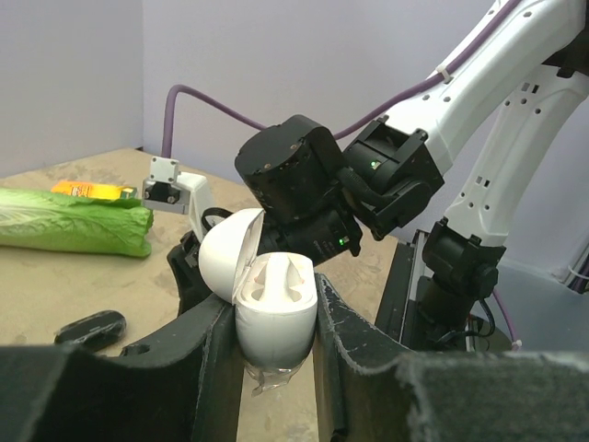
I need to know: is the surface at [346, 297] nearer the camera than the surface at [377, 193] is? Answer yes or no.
No.

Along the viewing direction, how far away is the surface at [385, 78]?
684 mm.

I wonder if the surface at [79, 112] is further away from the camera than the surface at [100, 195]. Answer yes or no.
Yes.

